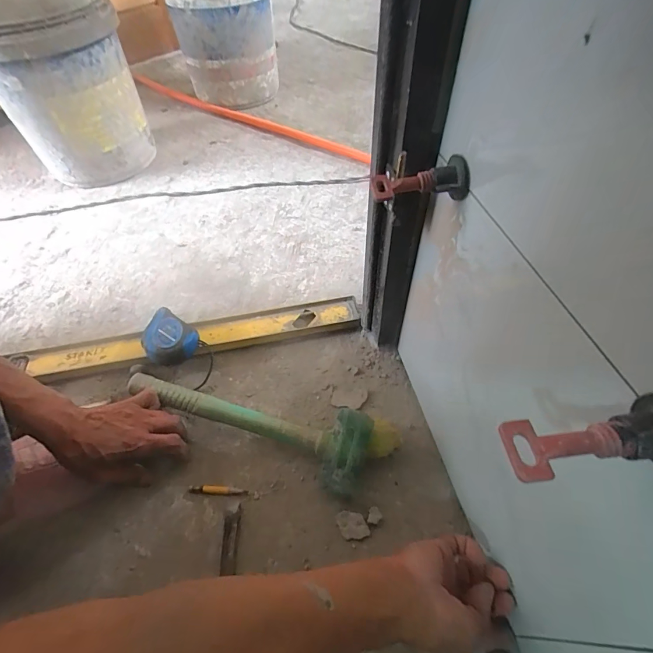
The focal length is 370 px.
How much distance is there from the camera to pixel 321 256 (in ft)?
2.334

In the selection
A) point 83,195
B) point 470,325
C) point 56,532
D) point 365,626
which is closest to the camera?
point 365,626

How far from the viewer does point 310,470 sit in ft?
1.502

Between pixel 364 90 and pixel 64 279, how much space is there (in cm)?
106.2

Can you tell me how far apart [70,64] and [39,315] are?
507 millimetres

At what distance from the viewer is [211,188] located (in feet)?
2.895

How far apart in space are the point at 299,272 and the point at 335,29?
1726mm

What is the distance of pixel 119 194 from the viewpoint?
89.3 centimetres

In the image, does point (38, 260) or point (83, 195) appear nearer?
point (38, 260)

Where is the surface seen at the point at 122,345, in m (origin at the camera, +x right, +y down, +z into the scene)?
(-0.314, 0.029, 0.571)

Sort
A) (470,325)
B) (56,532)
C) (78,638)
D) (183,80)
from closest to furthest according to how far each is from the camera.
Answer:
(78,638), (470,325), (56,532), (183,80)

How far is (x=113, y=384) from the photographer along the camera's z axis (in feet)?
1.794

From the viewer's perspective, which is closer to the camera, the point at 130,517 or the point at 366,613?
the point at 366,613

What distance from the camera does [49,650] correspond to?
0.167 meters

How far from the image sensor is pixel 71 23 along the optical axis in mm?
703

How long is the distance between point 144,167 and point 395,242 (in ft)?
2.650

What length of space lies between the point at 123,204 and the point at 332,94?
742 mm

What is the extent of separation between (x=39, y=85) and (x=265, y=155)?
46.9cm

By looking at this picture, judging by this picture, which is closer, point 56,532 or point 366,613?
point 366,613

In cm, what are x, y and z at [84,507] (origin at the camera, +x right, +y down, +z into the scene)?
(-28.4, 21.3, 43.6)

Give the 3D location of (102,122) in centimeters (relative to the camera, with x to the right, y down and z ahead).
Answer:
(-49.6, -45.2, 82.3)

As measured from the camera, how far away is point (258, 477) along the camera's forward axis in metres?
0.457

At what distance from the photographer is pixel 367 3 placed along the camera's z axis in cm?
219.9
